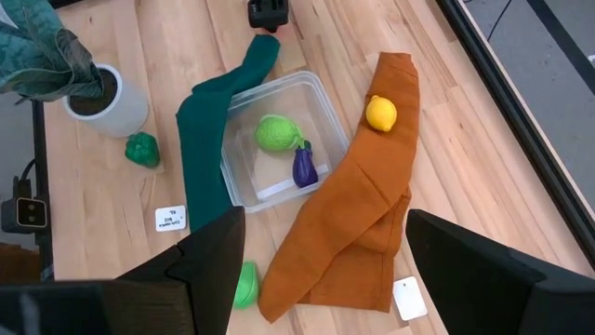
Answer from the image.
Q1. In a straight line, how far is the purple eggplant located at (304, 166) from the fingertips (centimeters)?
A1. I'd put it at 32.2 centimetres.

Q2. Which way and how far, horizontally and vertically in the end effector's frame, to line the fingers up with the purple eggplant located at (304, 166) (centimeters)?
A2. The alignment correction needed for the purple eggplant located at (304, 166) in the tool frame is 0.3 centimetres to the right and 9.0 centimetres down.

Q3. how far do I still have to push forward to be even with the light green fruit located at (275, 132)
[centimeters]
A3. Approx. 33.0 centimetres.

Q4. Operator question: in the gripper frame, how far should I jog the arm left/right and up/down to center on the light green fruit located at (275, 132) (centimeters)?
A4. It's 3.9 centimetres to the left and 4.6 centimetres down in the gripper's frame.

